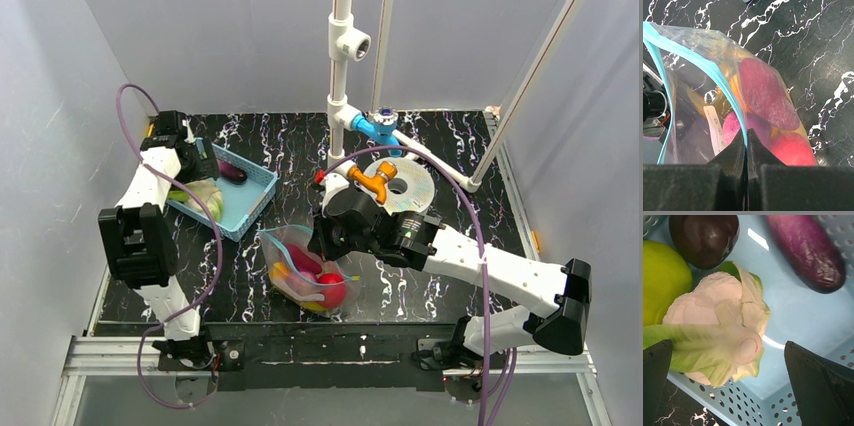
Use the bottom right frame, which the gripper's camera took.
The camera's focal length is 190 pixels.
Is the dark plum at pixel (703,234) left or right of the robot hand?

Left

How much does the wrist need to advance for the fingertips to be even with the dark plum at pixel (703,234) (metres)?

0.072 metres

